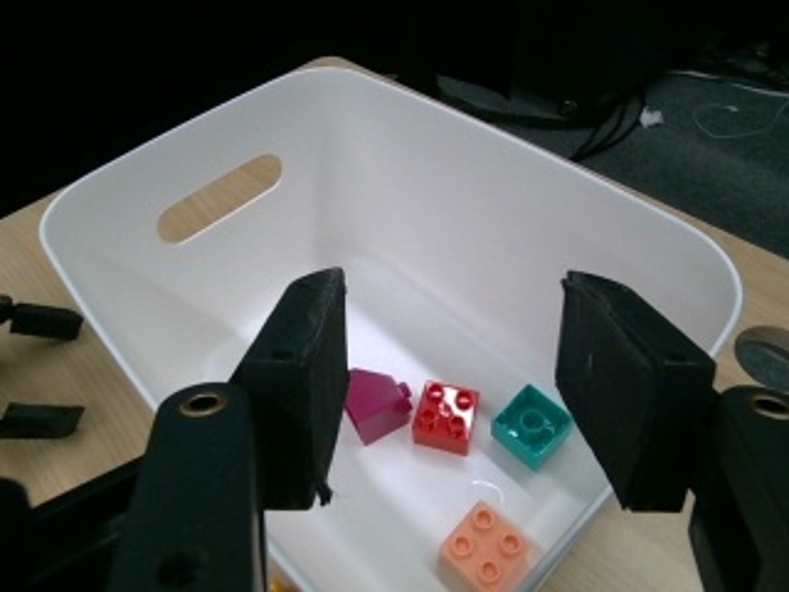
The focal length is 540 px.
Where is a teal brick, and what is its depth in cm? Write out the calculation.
Position in the image: (531, 427)
Opposite edges: (509, 408), (556, 448)
Size in the image = √((556 − 509)² + (448 − 408)²) = 62 px
Actual size ≈ 3.2 cm
Distance = focal length × actual size ÷ size in the image = 540 × 3.2 ÷ 62 = 27.9 cm
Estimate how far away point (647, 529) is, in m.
0.272
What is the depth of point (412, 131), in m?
0.291
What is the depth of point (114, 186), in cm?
26.6
